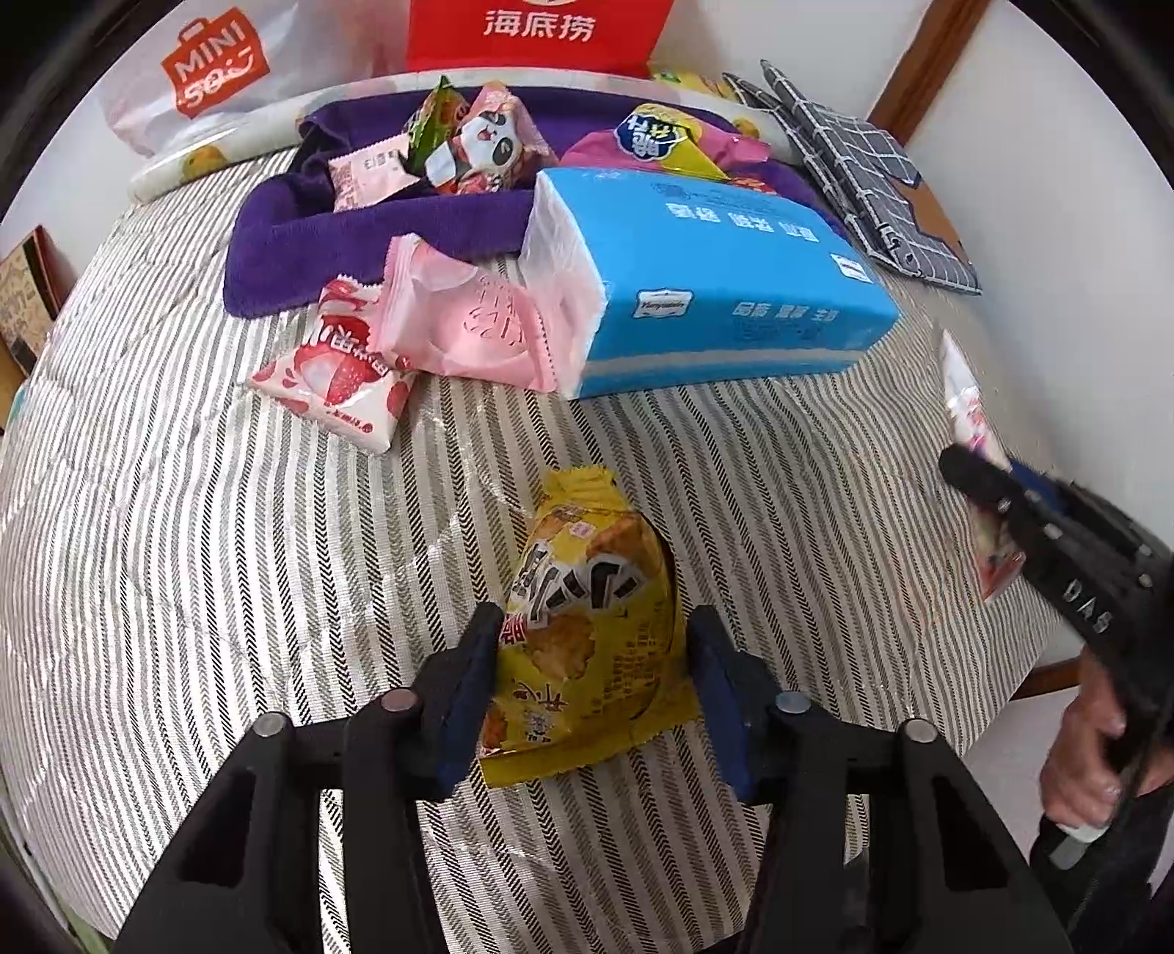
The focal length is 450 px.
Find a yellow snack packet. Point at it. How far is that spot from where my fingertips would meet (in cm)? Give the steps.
Where the fingertips would meet: at (594, 618), depth ≈ 13.1 cm
Yellow snack packet: at (593, 674), depth ≈ 10.2 cm
Ahead = object depth - fingertip depth = 10.2 - 13.1 = -2.9 cm
Right of the fingertips ≈ 0.0 cm
Down from the fingertips ≈ 0.6 cm
Distance = √(ahead² + right² + down²) = √((-2.9)² + 0.0² + 0.6²) = 3.0 cm
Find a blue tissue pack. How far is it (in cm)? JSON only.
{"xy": [658, 279], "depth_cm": 12.4}
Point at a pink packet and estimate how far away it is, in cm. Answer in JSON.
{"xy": [454, 319], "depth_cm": 13.8}
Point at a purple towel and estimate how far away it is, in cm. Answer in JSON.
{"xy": [287, 246], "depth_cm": 13.6}
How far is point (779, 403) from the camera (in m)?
0.195
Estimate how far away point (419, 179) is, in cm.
18.2
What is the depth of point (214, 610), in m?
0.107
